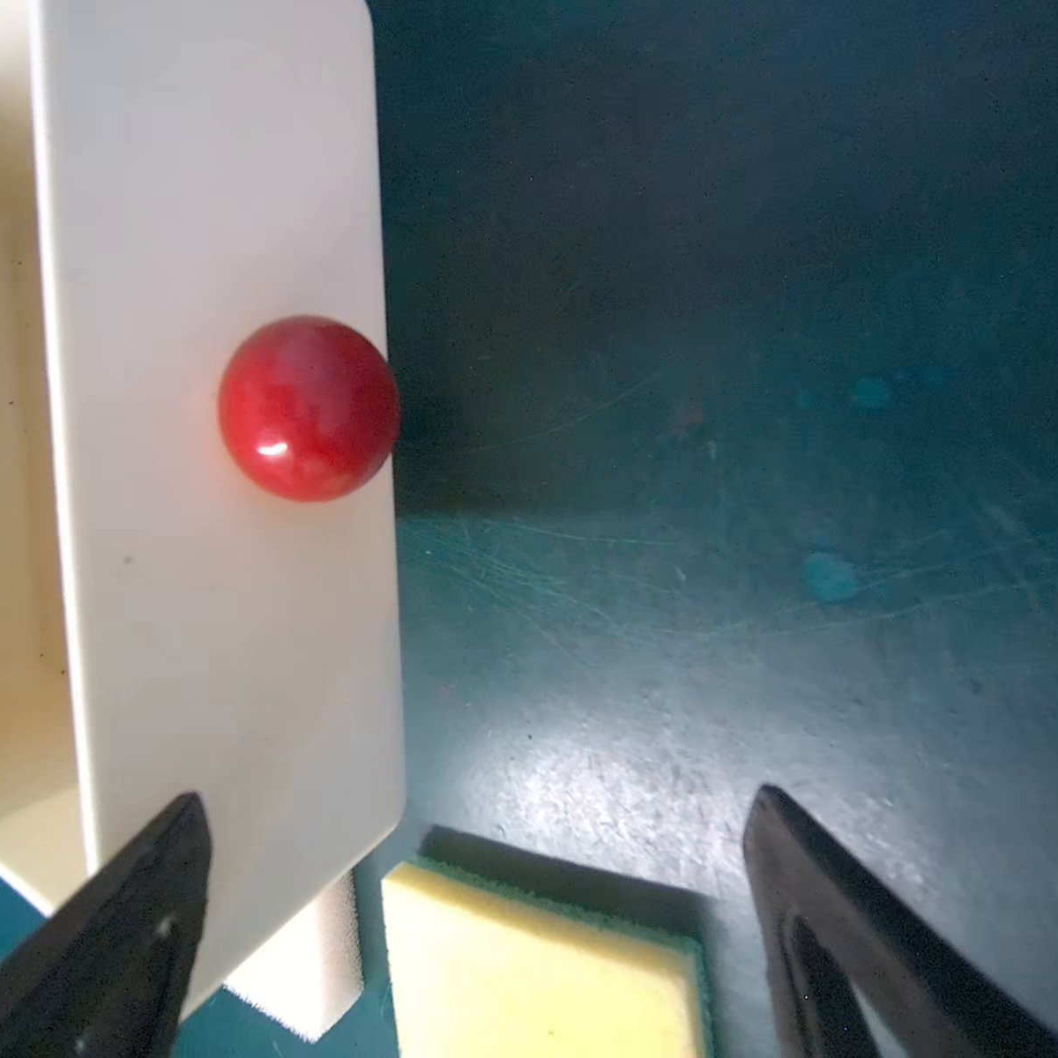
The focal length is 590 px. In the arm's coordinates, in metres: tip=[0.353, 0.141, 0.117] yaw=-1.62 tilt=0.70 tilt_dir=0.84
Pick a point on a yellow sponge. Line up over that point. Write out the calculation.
Yellow sponge: at (518, 975)
Where the gripper would land: (658, 664)
Error right in the picture ≈ -0.039 m
Error up in the picture ≈ -0.100 m
Picture right, in the arm's axes = (cos(yaw), sin(yaw)) = (cos(-1.62), sin(-1.62)) = (-0.049, -0.999)
Picture up, in the arm's axes = (-sin(yaw), cos(yaw)) = (0.999, -0.049)
Move = error right × picture right + error up × picture up = -0.039 × (-0.049, -0.999) + (-0.100) × (0.999, -0.049) = (-0.098, 0.044) m
New position = tip + move = (0.353, 0.141) + (-0.098, 0.044) = (0.255, 0.185) m
Distance to move = √((-0.098)² + 0.044²) = 0.107 m
Lined up to begin with (within 0.02 m)? 0.107 ≥ 0.02, so no
